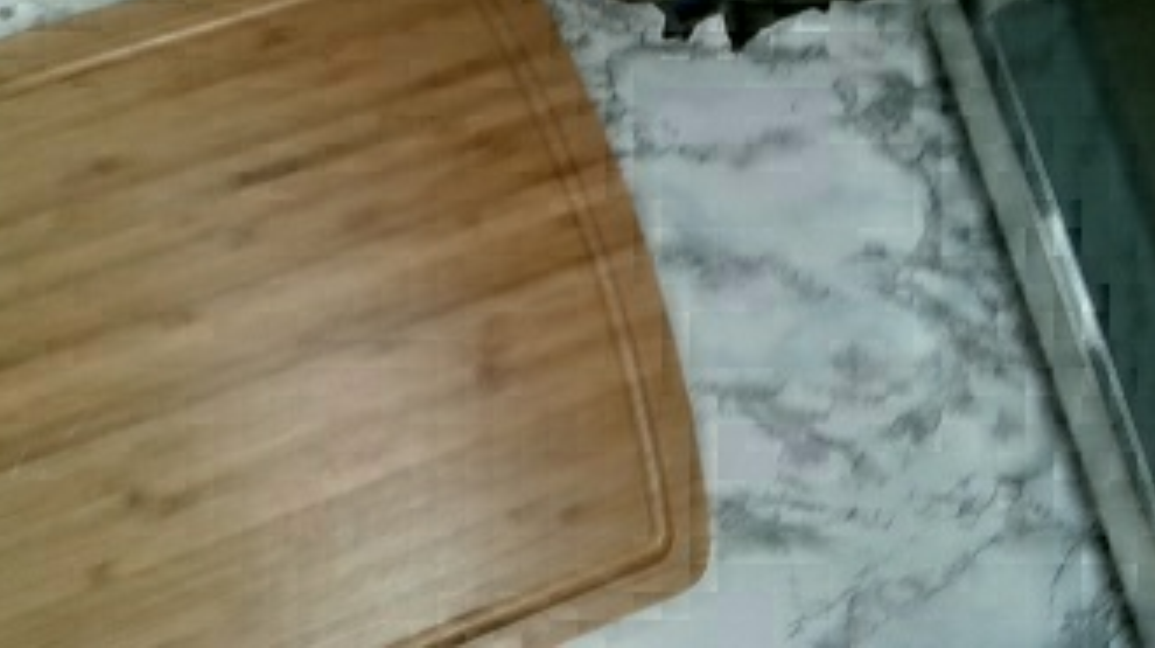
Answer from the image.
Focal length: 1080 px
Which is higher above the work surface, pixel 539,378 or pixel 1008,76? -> pixel 1008,76
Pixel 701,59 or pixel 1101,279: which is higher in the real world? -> pixel 1101,279
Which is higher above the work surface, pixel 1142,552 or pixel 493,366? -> pixel 1142,552
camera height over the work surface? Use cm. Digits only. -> 45.5
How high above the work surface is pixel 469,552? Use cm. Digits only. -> 1.9
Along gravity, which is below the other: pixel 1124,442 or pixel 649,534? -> pixel 649,534
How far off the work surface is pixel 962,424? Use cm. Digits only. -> 0.0
